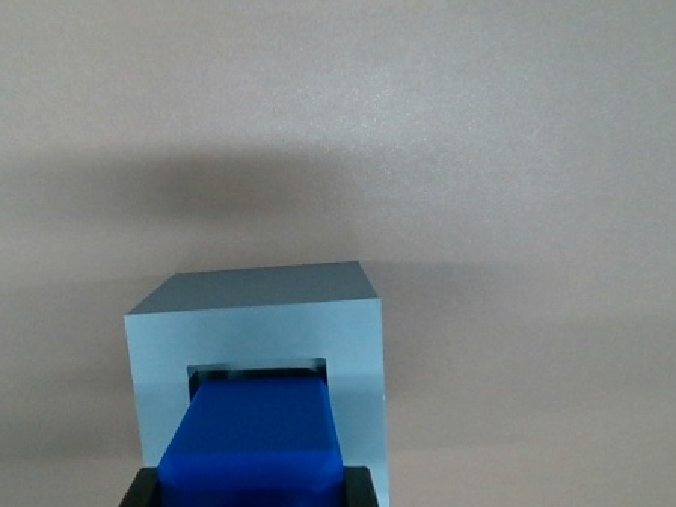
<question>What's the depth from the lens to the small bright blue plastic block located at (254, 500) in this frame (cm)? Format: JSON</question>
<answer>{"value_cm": 13.7}</answer>
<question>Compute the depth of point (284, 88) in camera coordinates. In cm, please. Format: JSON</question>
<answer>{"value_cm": 26.8}</answer>
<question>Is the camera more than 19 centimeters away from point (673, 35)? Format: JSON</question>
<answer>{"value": true}</answer>
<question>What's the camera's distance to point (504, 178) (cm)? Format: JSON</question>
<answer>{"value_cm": 27.9}</answer>
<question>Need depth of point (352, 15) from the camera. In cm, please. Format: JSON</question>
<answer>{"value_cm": 26.6}</answer>
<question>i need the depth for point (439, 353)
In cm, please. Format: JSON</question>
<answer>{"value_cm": 28.6}</answer>
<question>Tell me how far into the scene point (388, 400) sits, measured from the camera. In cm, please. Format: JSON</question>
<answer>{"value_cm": 28.8}</answer>
